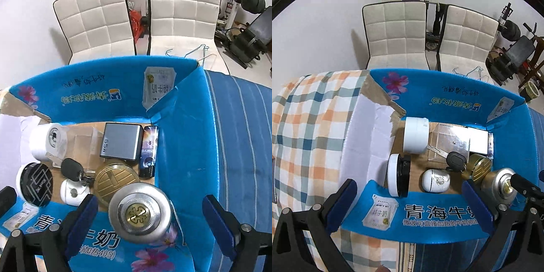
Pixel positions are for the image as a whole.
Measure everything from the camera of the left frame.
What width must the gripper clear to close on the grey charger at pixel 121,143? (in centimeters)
5.9 cm wide.
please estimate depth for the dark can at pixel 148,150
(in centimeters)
About 21.7 cm.
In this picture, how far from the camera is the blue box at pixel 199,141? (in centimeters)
Estimated at 14.6 cm.
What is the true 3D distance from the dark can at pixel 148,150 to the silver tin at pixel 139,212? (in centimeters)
Roughly 10.1 cm in a straight line.
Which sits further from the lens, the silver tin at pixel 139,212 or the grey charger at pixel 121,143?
The grey charger.
